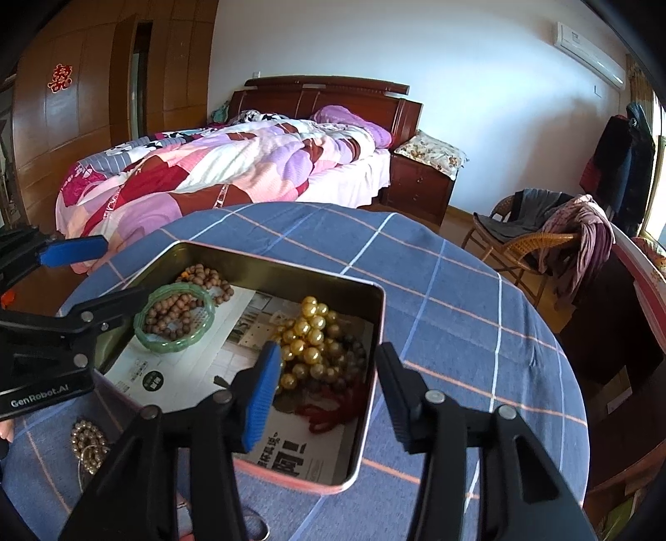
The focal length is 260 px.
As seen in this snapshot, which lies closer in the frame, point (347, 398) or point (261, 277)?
point (347, 398)

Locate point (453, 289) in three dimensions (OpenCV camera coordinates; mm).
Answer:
(146, 7, 265)

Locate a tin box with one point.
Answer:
[377, 316]

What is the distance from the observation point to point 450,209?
6.702 ft

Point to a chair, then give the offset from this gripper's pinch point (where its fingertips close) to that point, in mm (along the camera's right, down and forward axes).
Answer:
(529,246), offset (742, -174, 572)

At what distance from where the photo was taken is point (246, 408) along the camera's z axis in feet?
0.23

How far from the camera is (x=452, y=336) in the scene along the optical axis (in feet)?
0.70

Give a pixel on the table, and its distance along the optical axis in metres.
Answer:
(458,291), 0.261 metres

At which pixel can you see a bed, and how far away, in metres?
[233, 167], 0.700 metres

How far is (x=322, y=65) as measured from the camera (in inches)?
70.52

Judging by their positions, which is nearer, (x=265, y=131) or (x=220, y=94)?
(x=265, y=131)

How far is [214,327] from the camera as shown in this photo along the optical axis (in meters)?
0.20

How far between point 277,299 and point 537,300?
117.1 centimetres

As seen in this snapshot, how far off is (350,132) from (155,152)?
1145 millimetres

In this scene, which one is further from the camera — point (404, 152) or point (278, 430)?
point (404, 152)

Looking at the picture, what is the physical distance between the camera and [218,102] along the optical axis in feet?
8.09

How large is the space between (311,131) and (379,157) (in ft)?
1.62

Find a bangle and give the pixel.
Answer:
[177, 339]

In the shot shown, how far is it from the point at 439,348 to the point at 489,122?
7.380ft

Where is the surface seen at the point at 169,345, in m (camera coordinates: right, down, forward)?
(-0.116, 0.046, 0.160)

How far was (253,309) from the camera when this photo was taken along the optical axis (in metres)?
0.22

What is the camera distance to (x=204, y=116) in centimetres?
262.5

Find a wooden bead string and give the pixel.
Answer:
(208, 277)
